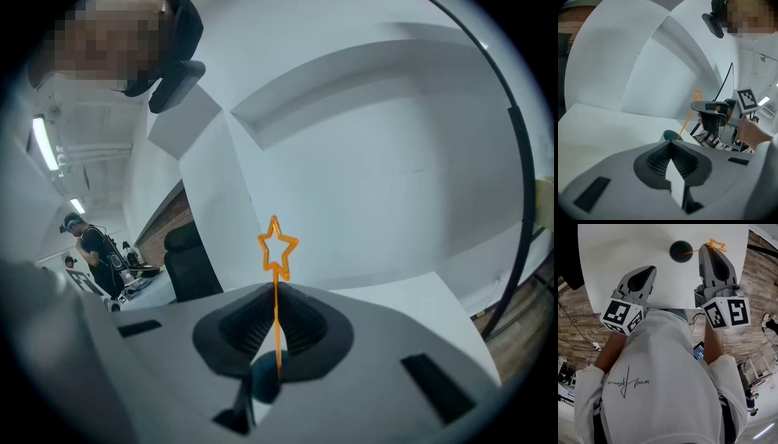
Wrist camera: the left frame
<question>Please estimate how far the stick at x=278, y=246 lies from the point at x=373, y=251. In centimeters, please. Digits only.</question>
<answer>37.4</answer>
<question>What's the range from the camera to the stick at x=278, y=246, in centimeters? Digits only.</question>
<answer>48.1</answer>
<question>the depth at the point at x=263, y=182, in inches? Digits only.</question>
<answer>19.5</answer>
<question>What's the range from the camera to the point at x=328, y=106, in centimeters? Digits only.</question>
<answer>36.9</answer>
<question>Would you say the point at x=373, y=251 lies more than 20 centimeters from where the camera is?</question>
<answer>yes</answer>
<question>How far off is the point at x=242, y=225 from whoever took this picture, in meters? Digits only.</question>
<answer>0.458</answer>
